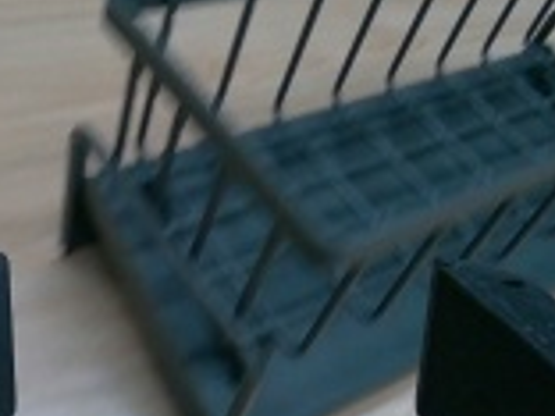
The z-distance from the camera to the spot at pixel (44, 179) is 0.279 m.
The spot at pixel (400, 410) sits 0.259 m from the camera.
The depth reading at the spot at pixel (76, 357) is 0.233 m.
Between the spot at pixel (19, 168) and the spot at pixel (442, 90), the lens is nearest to the spot at pixel (19, 168).
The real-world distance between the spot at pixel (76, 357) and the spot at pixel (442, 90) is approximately 0.195 m.
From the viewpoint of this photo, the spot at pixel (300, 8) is 0.412 m away.
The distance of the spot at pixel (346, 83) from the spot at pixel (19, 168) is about 0.166 m.
